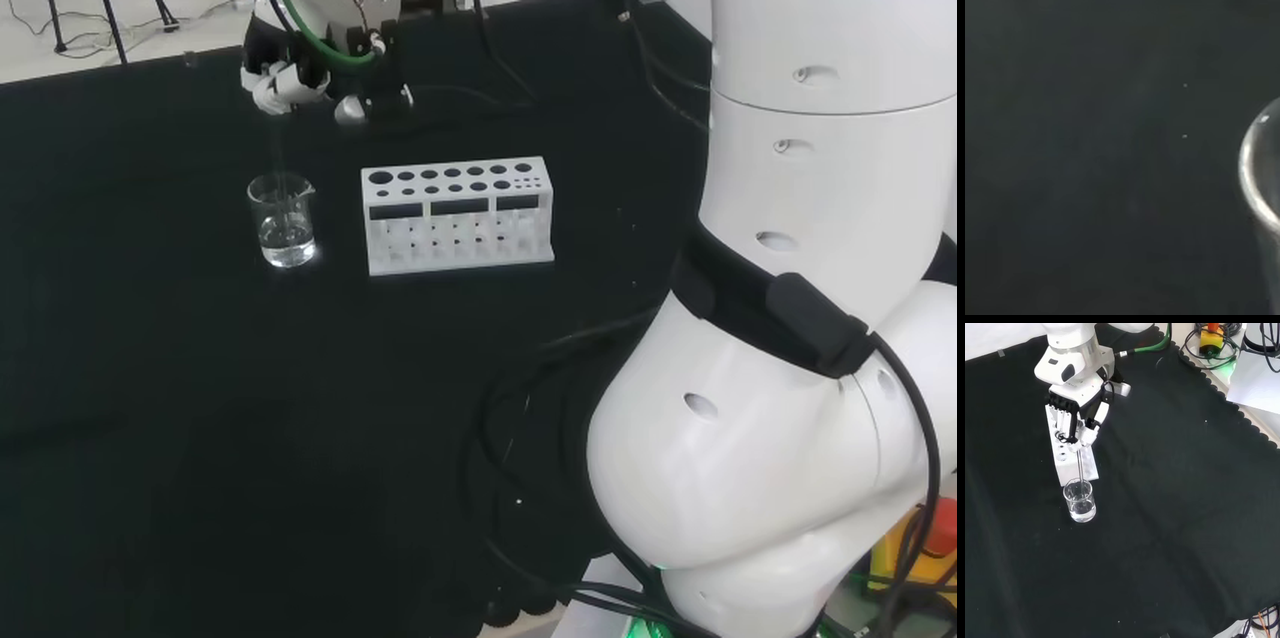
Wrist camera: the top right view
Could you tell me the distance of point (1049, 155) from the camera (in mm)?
406

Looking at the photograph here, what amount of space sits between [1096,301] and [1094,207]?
1.81 inches

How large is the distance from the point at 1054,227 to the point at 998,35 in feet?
0.45

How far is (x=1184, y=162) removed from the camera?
0.39 m

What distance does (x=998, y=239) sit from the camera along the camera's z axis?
1.246 ft

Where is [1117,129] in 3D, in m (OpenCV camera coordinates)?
(-0.002, -0.012, 0.408)

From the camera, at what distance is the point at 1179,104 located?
410 millimetres

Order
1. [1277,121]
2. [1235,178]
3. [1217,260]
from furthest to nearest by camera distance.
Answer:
[1235,178] → [1217,260] → [1277,121]

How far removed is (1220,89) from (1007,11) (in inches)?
5.34

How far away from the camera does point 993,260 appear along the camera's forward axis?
37.3 centimetres

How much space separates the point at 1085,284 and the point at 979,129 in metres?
0.11

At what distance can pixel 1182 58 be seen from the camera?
43.2 cm

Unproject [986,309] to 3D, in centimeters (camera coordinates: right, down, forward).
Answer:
(-5.0, 5.6, 35.7)

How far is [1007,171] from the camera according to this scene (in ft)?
1.33

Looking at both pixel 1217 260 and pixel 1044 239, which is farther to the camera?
pixel 1044 239

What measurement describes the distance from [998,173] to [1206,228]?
0.10m

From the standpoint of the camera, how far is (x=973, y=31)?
1.581 ft

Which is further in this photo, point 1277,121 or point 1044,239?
point 1044,239

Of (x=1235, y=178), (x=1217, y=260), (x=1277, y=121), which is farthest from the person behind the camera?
(x=1235, y=178)

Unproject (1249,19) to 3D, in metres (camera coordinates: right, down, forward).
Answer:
(0.060, -0.065, 0.440)

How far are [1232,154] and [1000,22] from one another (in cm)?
16.2

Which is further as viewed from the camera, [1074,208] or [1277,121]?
[1074,208]

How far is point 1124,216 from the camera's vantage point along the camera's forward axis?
1.223 ft
